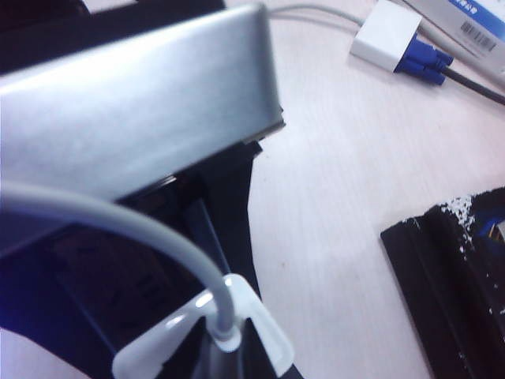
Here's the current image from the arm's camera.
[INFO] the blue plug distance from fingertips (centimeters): 23.7
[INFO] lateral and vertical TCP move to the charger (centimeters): 1.7 left and 0.4 down
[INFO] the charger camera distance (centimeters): 9.5
